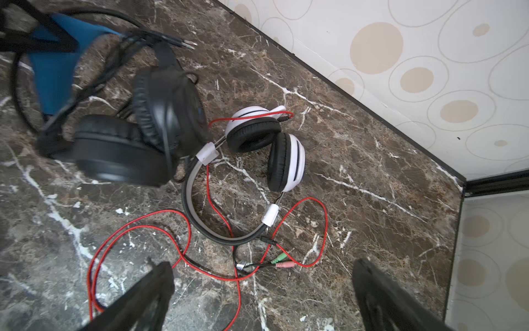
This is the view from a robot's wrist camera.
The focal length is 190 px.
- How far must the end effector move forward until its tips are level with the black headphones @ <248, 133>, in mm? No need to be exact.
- Approx. 223 mm
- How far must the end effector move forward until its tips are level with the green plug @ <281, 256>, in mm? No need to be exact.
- Approx. 162 mm
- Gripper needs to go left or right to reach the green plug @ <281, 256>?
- Right
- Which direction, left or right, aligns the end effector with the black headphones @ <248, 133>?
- Left
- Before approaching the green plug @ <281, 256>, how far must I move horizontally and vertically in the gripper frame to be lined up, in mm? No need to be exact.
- 34 mm right and 199 mm down
